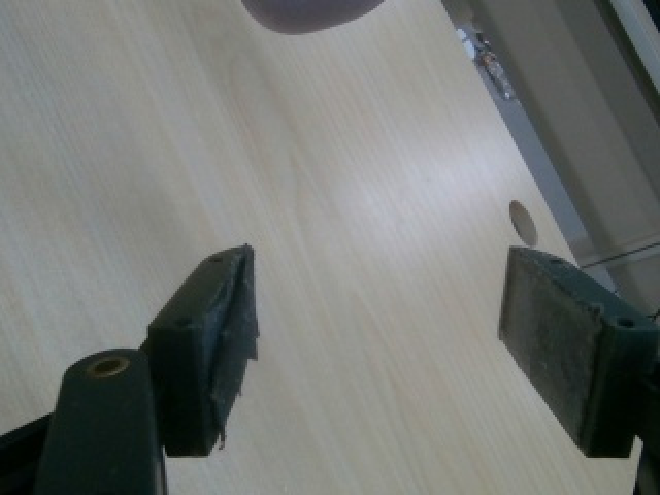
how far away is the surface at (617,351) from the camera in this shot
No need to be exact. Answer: The estimated depth of the surface at (617,351) from the camera is 7 cm.
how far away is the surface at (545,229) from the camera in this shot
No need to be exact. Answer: The estimated depth of the surface at (545,229) from the camera is 48 cm.
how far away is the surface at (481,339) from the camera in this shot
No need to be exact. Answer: The estimated depth of the surface at (481,339) from the camera is 33 cm.
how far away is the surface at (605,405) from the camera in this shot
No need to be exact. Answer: The estimated depth of the surface at (605,405) from the camera is 7 cm.
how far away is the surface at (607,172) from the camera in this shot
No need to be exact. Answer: The estimated depth of the surface at (607,172) from the camera is 93 cm.
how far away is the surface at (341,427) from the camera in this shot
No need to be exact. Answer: The estimated depth of the surface at (341,427) from the camera is 22 cm.
